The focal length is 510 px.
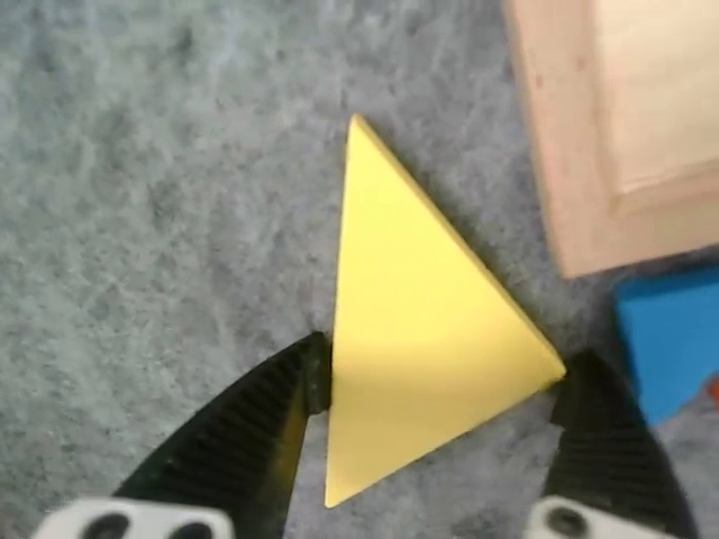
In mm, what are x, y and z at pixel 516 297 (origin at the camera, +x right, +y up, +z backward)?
(30, -6, -104)

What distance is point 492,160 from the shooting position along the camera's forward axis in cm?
9.1

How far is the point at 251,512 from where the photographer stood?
0.08 metres

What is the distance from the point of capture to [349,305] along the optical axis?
0.329ft

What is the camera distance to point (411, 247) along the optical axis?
9.3 centimetres

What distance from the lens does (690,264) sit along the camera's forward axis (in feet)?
0.32

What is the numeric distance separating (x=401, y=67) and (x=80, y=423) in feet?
0.39

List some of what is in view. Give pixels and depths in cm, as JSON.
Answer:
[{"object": "yellow triangle", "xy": [421, 338], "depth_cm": 10.2}]

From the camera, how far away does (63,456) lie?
0.14m

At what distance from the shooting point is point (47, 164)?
97 millimetres

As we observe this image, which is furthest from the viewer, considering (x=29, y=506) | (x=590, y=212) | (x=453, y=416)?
(x=29, y=506)

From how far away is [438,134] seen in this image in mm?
88

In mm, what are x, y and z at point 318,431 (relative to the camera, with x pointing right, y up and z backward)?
(-13, -41, -128)

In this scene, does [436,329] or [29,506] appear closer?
[436,329]

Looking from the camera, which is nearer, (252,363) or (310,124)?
(310,124)

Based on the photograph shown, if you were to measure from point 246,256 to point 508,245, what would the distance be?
2.07 inches

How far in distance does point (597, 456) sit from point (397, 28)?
0.08 m

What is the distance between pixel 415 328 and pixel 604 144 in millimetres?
47
